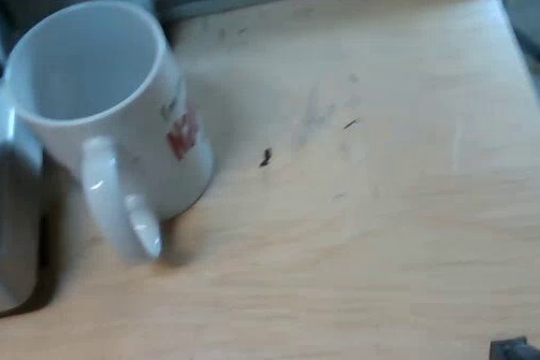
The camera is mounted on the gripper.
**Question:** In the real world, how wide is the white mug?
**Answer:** 2.9 inches.

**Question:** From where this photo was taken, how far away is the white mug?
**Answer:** 11.7 inches.

